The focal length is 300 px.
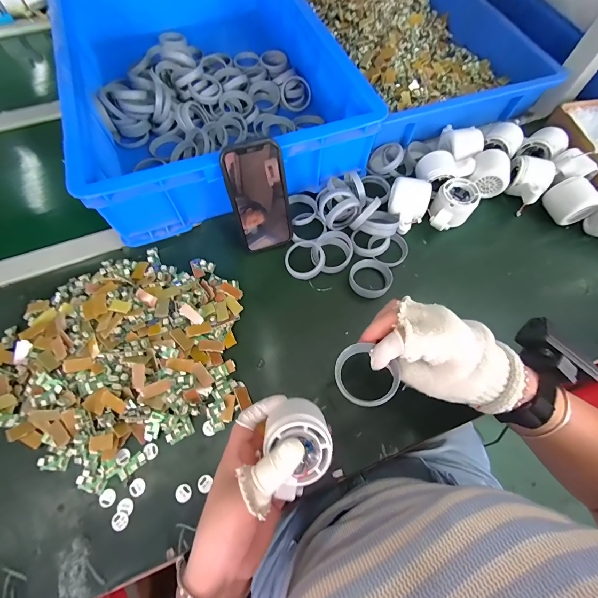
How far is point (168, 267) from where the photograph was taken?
46.0cm

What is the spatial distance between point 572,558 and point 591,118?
2.268ft

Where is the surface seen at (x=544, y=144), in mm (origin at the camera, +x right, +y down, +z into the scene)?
(401, -252, 497)

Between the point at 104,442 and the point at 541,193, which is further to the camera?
the point at 541,193

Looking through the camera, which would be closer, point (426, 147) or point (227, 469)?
point (227, 469)

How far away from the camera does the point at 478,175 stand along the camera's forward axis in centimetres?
48.4

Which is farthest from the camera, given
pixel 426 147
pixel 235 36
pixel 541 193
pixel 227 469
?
pixel 235 36

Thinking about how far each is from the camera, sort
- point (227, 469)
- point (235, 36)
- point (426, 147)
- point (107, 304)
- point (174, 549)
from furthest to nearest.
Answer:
point (235, 36) > point (426, 147) > point (107, 304) > point (174, 549) > point (227, 469)

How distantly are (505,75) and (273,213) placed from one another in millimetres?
613

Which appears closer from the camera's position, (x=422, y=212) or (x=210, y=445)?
(x=210, y=445)

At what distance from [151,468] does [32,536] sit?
13.2cm

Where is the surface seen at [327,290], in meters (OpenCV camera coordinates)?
(0.041, -0.013, 0.447)

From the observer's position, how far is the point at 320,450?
0.841 ft

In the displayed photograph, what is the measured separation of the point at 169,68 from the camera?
585mm

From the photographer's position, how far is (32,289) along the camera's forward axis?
17.52 inches

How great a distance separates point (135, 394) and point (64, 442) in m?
0.09

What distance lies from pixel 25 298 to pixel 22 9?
85.5 centimetres

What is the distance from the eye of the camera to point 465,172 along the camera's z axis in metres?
0.49

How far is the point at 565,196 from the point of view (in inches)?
18.58

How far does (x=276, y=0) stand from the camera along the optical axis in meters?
0.60

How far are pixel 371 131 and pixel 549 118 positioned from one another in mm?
394

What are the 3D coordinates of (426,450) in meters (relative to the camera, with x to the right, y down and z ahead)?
(0.205, 0.242, 0.487)

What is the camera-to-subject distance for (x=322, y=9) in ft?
2.20
